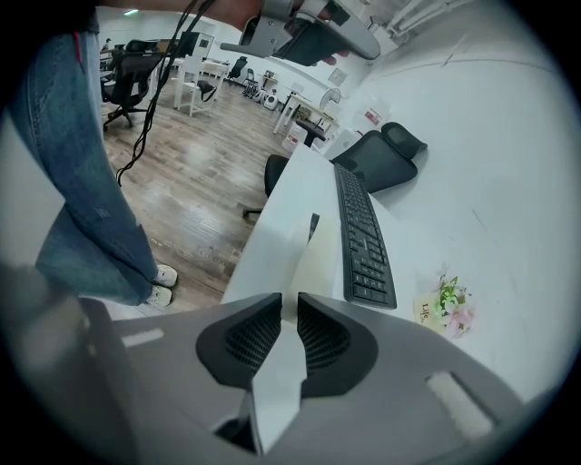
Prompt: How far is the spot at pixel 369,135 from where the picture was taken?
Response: 79.9 cm

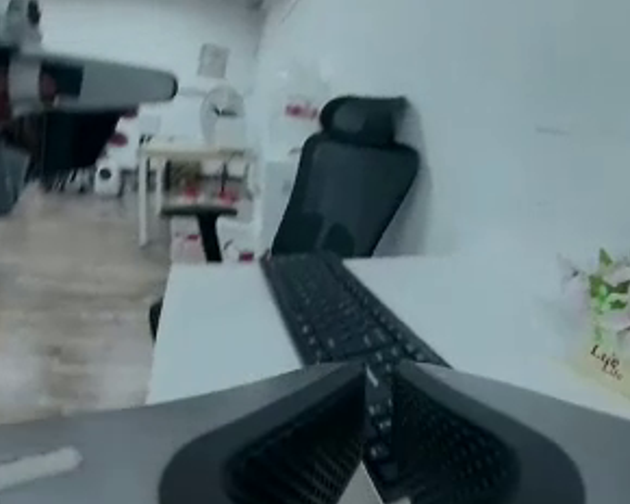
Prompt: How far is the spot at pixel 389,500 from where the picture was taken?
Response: 19.8 cm

